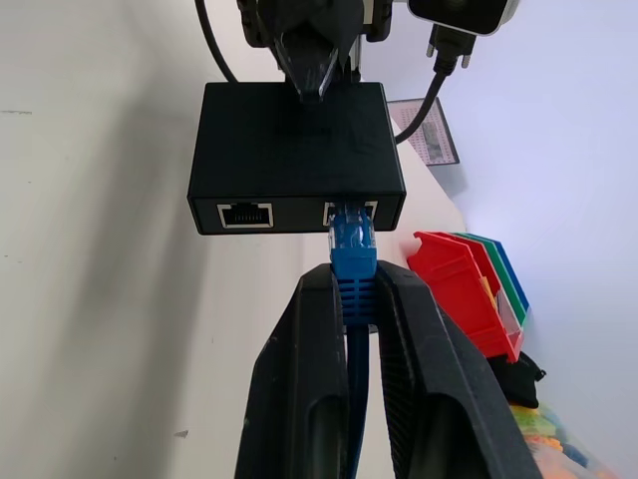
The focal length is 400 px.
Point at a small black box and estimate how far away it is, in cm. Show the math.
Pixel: (296, 156)
Endpoints: (193, 159), (398, 159)
Size in pixels = 398 - 193 = 205 px
Actual size ≈ 6.3 cm
Distance from the camera = focal length * actual size / size in pixels = 400 * 6.3 / 205 = 12.3 cm
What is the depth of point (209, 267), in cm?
22.8
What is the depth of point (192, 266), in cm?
21.7
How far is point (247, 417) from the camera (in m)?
0.06
